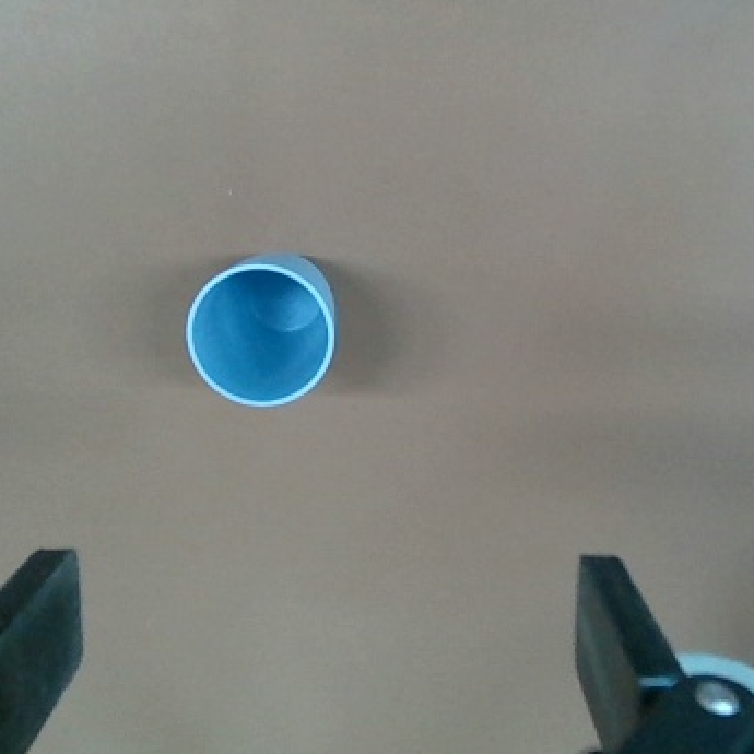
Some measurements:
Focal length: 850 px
the blue cup near <263, 317> left/right of gripper: left
